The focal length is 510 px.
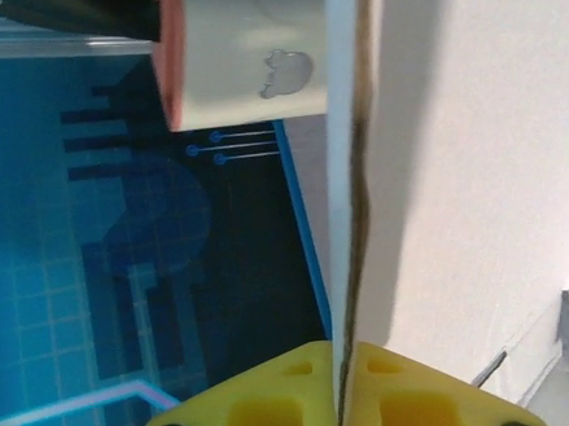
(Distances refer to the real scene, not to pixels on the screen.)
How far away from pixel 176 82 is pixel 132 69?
46.0 cm

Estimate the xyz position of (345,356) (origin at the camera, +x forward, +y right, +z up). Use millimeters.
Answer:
(68, 8, -19)

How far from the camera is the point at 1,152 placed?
2.295ft

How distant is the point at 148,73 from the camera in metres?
0.786

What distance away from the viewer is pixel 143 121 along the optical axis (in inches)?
30.08

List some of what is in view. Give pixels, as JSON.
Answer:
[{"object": "box", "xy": [515, 100]}]

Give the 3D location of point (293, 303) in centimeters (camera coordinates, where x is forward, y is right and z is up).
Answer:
(75.3, 1.5, -13.2)

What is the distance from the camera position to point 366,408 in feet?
0.226

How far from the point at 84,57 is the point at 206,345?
45.3cm

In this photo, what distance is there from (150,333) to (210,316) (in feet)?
0.259

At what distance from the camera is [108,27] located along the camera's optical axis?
38.0 centimetres

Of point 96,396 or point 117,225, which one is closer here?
point 96,396

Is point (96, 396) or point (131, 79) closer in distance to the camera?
point (96, 396)

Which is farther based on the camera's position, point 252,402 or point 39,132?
point 39,132

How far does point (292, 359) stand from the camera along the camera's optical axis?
86 millimetres

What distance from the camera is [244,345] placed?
2.354 ft

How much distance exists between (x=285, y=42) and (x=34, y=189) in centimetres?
47.8

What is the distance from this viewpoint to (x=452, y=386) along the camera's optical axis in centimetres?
7.2
